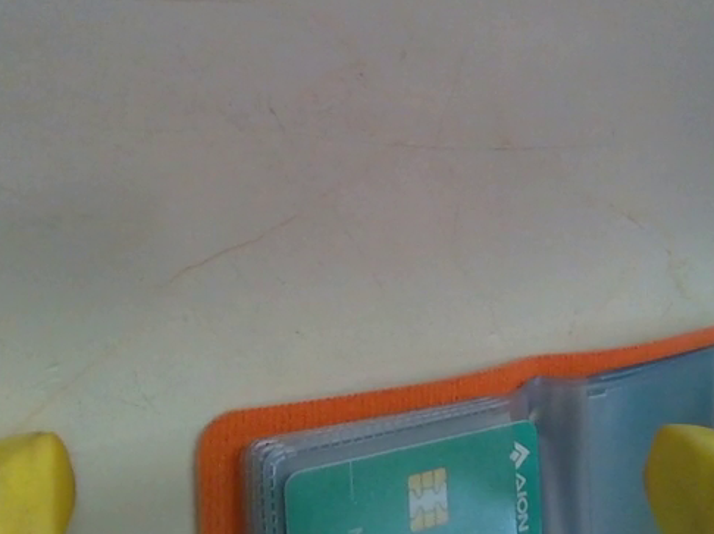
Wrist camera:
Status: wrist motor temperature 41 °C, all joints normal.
### What's the depth to pixel x=125, y=355?
9.7 centimetres

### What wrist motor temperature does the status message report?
The reported wrist motor temperature is 41 °C.

### What distance separates pixel x=247, y=429 from the camera?
10.6 centimetres

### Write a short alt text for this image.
A green bank-style card in an open orange card wallet on an off-white surface.

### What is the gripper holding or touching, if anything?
It doesn't appear to be holding anything.

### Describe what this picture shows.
An open orange card holder with clear plastic sleeves and a green chip card lies on a pale, scuffed surface, with yellow gripper tips at the lower left and right edges.

### Order pixel x=301, y=166 and pixel x=557, y=31 by distance to the camera: which is closest?
pixel x=301, y=166

### How far would I have to move to get from the green credit card at x=419, y=522 to pixel x=557, y=31 in a straight line?
11.4 centimetres

